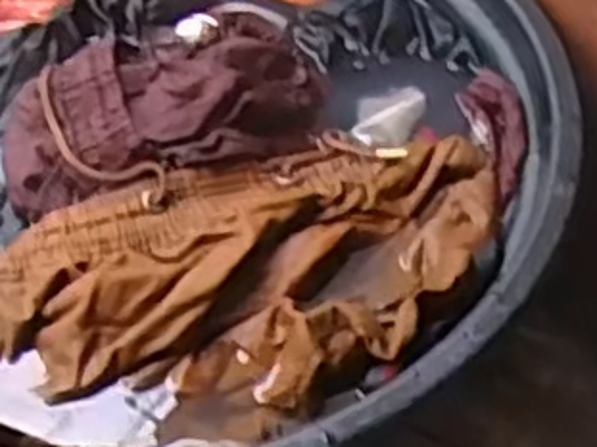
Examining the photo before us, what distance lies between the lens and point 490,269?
624 millimetres

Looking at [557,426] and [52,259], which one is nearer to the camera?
[52,259]

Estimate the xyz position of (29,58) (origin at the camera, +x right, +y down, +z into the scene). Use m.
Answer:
(-0.189, -0.115, 0.777)

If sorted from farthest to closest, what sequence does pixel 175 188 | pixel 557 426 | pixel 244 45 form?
pixel 557 426 → pixel 244 45 → pixel 175 188

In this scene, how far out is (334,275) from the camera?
2.208 ft

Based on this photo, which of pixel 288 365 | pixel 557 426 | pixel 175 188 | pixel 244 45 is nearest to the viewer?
pixel 288 365

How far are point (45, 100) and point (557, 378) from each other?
43.4 centimetres

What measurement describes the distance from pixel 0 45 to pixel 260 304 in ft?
0.962

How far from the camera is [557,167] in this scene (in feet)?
2.139

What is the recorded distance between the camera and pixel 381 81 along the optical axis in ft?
2.559

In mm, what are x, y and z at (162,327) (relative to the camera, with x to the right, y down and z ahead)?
(-76, 58, 611)

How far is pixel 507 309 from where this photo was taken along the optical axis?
581 millimetres

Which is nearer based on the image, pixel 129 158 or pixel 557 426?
pixel 129 158

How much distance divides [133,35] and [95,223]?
20.1 cm

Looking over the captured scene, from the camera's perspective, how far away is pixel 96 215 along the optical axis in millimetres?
670

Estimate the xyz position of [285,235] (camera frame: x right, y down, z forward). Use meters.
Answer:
(-0.008, 0.007, 0.653)

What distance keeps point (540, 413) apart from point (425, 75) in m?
0.270

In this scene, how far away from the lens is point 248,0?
0.835 meters

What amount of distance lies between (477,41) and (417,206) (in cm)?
16.0

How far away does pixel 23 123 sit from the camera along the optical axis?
0.714 metres

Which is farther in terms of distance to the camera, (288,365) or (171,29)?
(171,29)

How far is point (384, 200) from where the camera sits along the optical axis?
26.95 inches

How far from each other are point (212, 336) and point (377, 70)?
0.259 m
